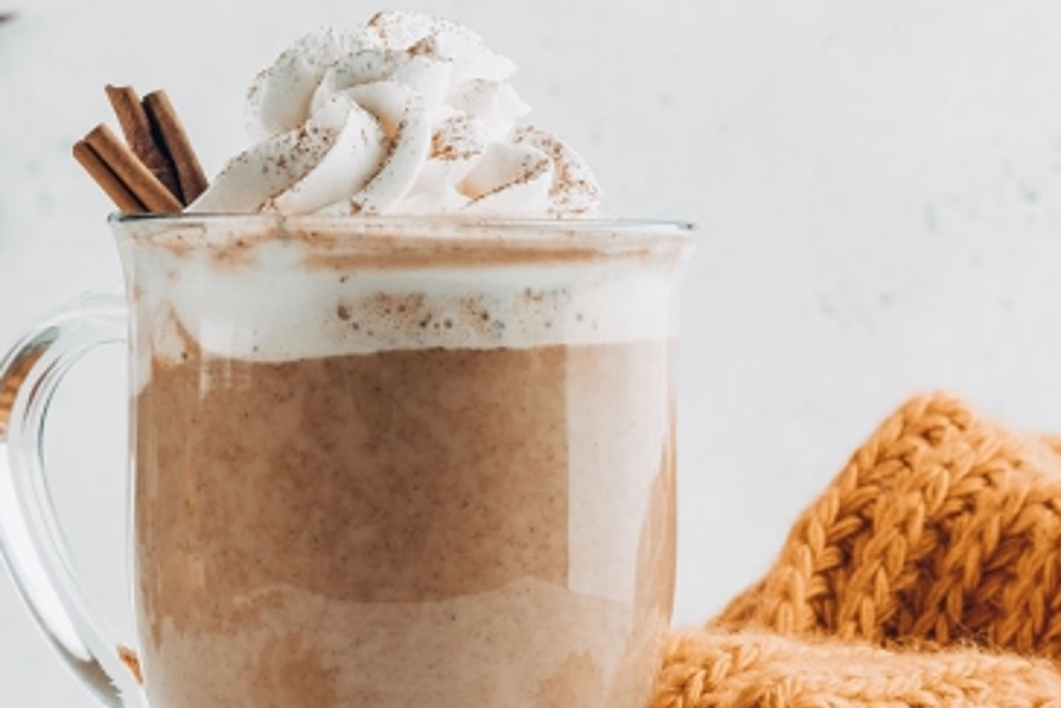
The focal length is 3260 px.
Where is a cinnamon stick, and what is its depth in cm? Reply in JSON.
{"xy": [144, 138], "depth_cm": 53.3}
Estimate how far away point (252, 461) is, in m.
0.492
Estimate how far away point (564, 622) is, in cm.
50.4
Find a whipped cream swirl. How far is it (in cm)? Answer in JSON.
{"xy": [397, 132], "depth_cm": 51.4}
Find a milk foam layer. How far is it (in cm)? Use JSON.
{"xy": [394, 284], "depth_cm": 48.5}
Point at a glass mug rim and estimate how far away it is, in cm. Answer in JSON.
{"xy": [406, 219], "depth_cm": 48.3}
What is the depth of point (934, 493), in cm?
61.2
